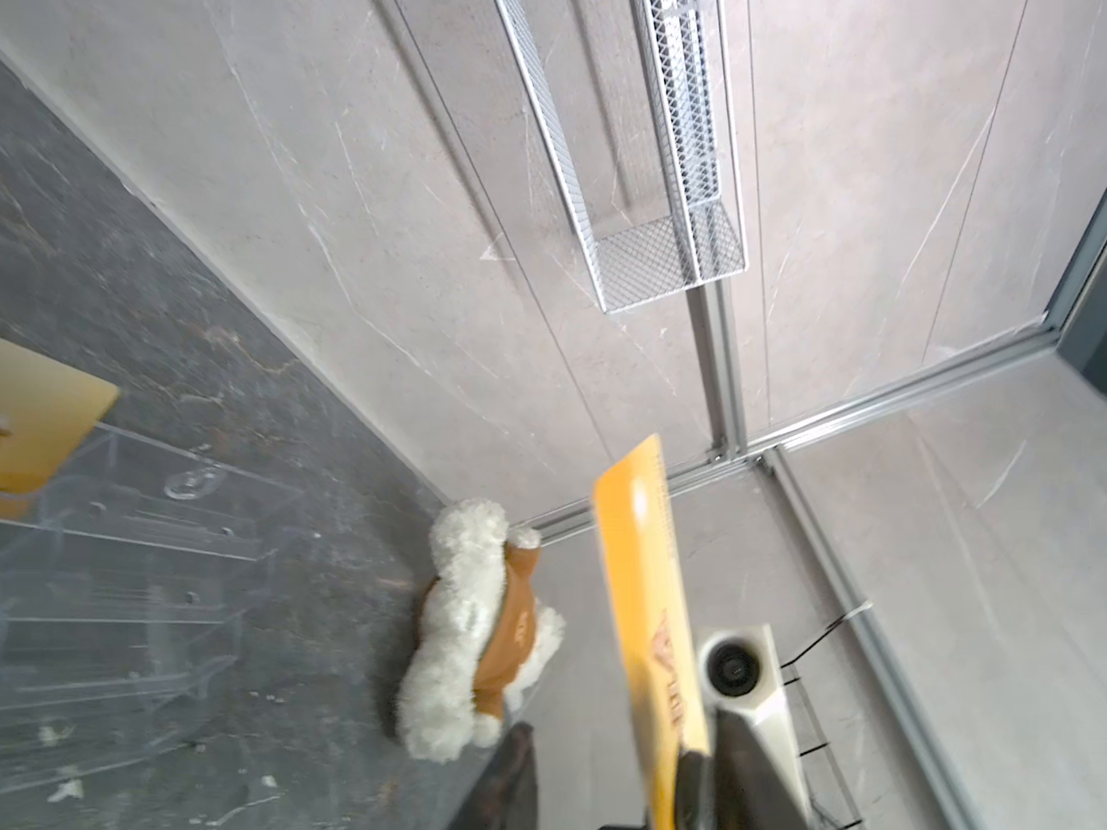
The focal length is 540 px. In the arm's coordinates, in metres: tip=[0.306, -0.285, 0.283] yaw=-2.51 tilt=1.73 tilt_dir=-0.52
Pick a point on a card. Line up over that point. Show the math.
Card: at (646, 595)
Spot straight below the gripper: (626, 761)
Offset right in the picture ≈ -0.024 m (measured in the arm's xy plane; from this camera angle, the point appears right of the landing spot)
Offset up in the picture ≈ 0.001 m
Picture right, in the arm's axes = (cos(yaw), sin(yaw)) = (cos(-2.51), sin(-2.51)) = (-0.807, -0.590)
Picture up, in the arm's axes = (-sin(yaw), cos(yaw)) = (0.590, -0.807)
Move = offset right × picture right + offset up × picture up = -0.024 × (-0.807, -0.590) + 0.001 × (0.590, -0.807) = (0.020, 0.013) m
Target = tip + move = (0.306, -0.285) + (0.020, 0.013) = (0.326, -0.272) m
Distance to move = √(0.020² + 0.013²) = 0.024 m
Lined up to begin with (within 0.02 m)? 0.024 ≥ 0.02, so no
